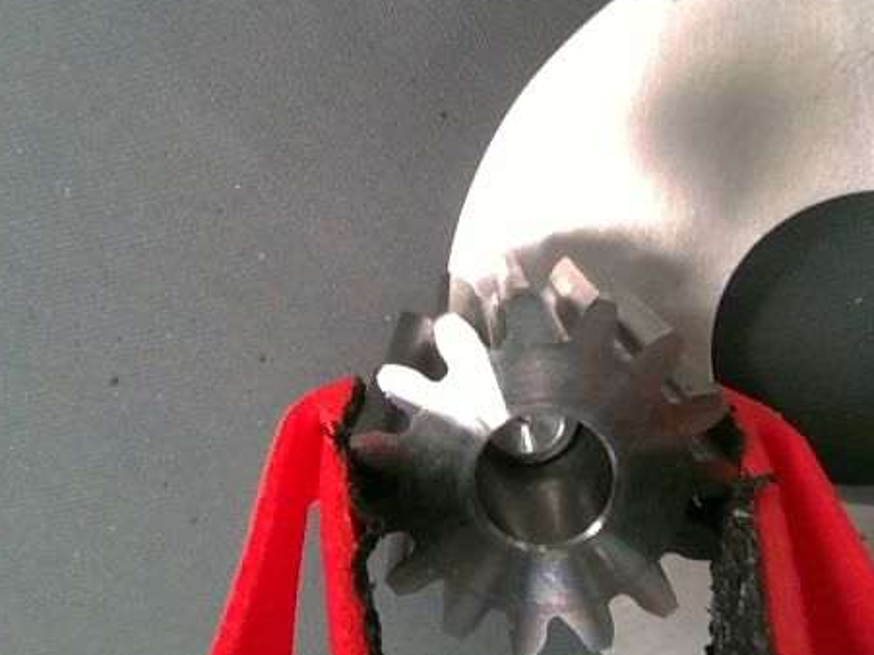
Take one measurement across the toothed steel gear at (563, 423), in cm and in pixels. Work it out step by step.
True size ≈ 4.2 cm
Endpoints: (443, 623), (635, 306)
Apparent size = √((635 − 443)² + (623 − 306)²) = 371 px
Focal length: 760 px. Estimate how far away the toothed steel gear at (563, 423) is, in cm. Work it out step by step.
Depth = focal length × true size / apparent size = 760 × 4.2 / 371 = 8.6 cm
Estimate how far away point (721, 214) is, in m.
0.114
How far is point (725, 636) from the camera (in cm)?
7.5
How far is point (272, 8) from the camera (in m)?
0.126
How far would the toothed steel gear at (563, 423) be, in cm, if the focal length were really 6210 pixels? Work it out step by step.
Depth = focal length × true size / apparent size = 6210 × 4.2 / 371 = 70.3 cm
